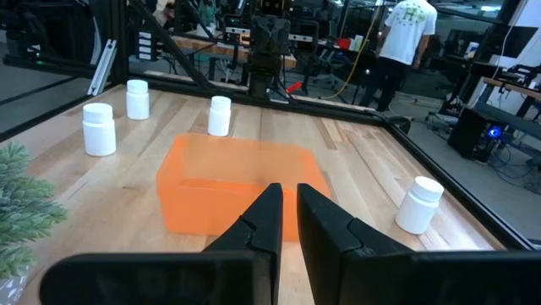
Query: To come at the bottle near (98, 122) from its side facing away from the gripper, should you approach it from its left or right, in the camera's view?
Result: Left
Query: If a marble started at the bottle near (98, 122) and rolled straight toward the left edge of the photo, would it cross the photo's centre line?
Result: No
